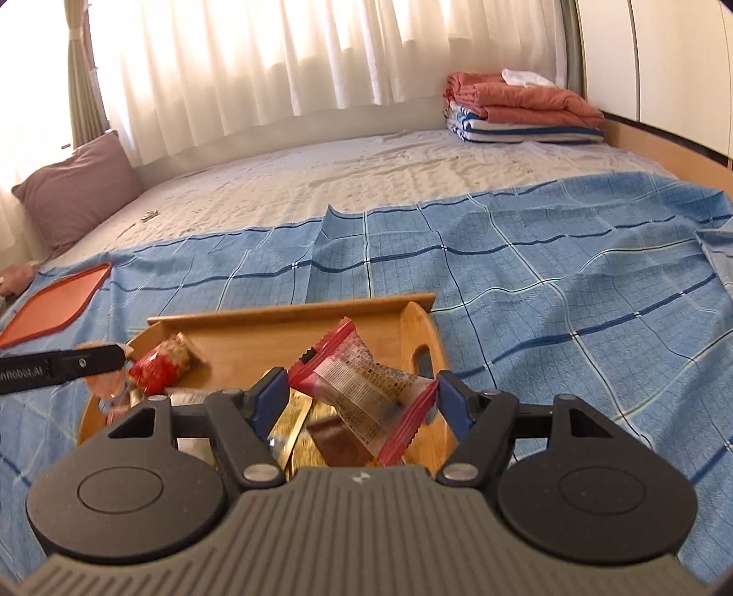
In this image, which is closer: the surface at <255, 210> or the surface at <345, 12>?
That would be the surface at <255, 210>.

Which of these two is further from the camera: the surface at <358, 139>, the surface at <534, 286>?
The surface at <358, 139> is farther.

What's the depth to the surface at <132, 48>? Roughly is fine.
Roughly 103 cm.

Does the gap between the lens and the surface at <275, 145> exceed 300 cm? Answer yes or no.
no

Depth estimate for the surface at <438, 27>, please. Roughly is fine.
Roughly 110 cm from the viewpoint.

